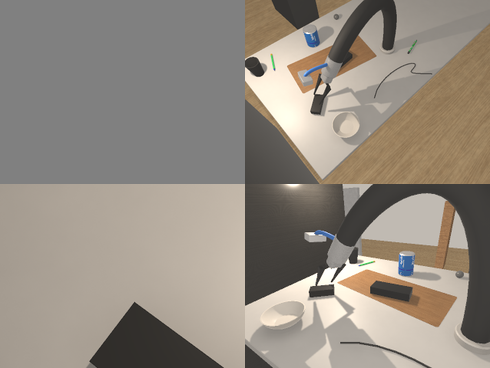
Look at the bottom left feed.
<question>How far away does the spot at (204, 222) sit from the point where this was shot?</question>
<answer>0.223 m.</answer>
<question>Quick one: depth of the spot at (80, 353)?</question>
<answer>0.215 m.</answer>
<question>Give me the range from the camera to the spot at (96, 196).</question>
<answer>0.246 m.</answer>
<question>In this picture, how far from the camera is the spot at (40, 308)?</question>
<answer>0.230 m.</answer>
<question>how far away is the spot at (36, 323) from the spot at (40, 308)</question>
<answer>0.011 m.</answer>
